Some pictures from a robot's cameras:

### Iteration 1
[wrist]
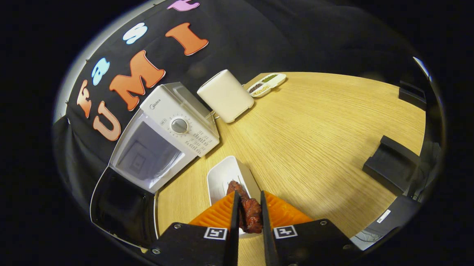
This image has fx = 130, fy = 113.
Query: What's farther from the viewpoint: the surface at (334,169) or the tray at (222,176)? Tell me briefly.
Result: Looks like the tray at (222,176).
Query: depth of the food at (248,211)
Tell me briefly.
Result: I'd say 10.3 cm.
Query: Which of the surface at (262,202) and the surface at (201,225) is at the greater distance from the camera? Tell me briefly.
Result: The surface at (262,202) is further.
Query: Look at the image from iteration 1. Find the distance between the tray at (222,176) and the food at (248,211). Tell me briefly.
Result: I get 13.9 cm.

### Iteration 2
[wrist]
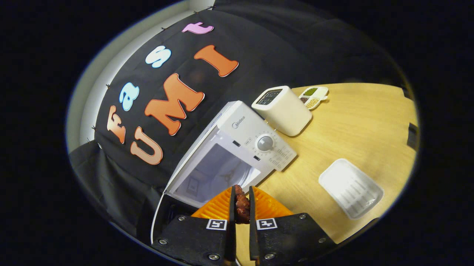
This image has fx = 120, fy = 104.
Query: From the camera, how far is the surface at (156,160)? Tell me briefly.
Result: Maybe 76.2 cm.
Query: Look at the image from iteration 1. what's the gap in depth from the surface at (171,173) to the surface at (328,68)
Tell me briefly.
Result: The surface at (328,68) is farther by 32.0 cm.
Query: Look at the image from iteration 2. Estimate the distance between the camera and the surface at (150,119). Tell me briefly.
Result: Roughly 63.3 cm.
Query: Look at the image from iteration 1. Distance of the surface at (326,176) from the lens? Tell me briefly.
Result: Roughly 14.1 cm.
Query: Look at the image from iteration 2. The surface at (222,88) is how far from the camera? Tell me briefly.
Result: 65.5 cm or so.
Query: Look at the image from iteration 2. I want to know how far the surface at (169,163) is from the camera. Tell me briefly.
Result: Depth: 79.3 cm.
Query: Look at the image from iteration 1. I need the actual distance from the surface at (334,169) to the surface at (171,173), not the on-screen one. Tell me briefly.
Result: approx 46.1 cm
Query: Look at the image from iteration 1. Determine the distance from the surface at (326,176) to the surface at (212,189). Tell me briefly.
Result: Just about 17.6 cm.
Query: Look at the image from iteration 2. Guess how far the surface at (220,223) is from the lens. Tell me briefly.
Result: The camera is 6.1 cm from the surface at (220,223).
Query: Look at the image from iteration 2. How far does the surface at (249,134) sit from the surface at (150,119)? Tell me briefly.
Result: They're about 73.3 cm apart.
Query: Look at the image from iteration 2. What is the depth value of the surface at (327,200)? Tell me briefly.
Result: 17.2 cm.
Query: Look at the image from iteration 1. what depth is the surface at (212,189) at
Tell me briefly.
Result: It's roughly 20.2 cm from the lens.
